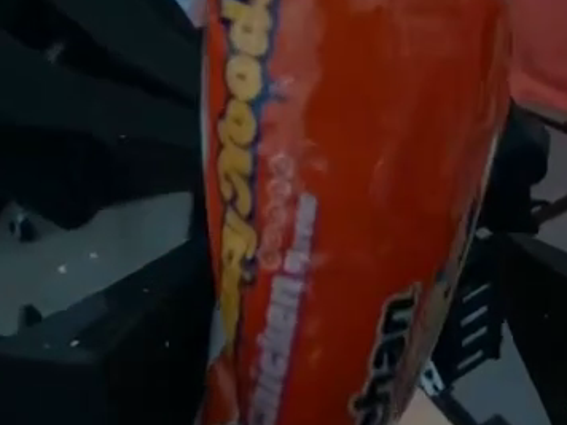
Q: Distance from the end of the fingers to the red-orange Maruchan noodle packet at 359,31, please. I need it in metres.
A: Distance is 0.059 metres.
